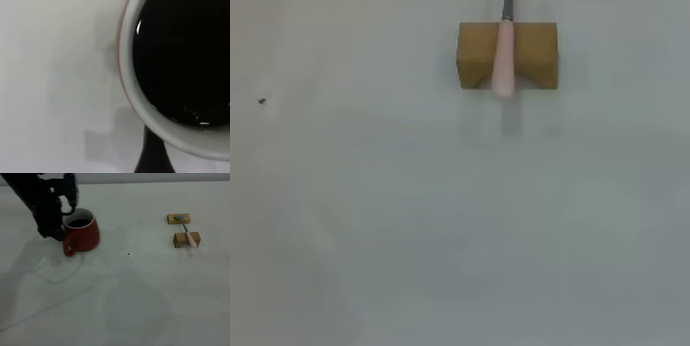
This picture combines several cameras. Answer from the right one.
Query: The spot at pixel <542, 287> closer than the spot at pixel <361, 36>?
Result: yes
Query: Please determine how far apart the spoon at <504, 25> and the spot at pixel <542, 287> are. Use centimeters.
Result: 16.5 cm
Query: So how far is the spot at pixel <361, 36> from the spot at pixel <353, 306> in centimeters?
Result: 19.4 cm
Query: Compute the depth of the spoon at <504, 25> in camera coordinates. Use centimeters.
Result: 56.5 cm
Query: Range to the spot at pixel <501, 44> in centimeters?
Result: 56.1 cm
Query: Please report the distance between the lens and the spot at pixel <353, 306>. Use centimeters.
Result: 51.6 cm
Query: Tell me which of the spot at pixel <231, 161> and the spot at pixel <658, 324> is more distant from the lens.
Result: the spot at pixel <231, 161>
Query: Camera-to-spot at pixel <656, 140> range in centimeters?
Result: 55.5 cm
